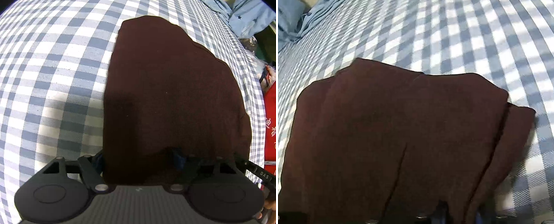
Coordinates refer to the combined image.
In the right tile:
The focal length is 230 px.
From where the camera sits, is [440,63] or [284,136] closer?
[440,63]

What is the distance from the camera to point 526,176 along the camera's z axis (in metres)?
0.164

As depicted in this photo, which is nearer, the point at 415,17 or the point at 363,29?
the point at 415,17

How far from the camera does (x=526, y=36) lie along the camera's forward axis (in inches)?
10.03

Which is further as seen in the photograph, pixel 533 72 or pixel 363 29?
pixel 363 29

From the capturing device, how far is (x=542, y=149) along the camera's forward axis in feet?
0.555

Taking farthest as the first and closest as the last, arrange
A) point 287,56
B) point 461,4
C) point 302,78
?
point 287,56 → point 302,78 → point 461,4

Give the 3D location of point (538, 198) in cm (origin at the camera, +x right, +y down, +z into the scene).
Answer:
(9.4, 6.5, 14.9)

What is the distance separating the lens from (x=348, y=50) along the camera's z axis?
0.515m

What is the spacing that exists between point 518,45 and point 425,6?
259 millimetres

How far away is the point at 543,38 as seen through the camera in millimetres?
239

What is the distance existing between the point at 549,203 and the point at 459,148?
8.3cm

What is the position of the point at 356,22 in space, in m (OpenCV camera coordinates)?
(-0.183, -0.264, 0.624)

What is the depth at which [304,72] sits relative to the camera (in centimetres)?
64.2

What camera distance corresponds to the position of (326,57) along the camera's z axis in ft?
1.921

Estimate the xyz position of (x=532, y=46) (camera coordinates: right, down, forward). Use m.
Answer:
(0.133, -0.084, 0.240)

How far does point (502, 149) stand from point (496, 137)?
0.011 m

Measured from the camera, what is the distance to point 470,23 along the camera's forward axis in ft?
1.080

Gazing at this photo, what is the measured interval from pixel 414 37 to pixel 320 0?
39.08 inches

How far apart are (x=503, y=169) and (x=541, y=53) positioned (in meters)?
0.160

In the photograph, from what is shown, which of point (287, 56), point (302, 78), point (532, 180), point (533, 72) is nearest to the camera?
point (532, 180)

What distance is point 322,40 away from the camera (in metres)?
0.724

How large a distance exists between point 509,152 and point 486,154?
1.7 centimetres
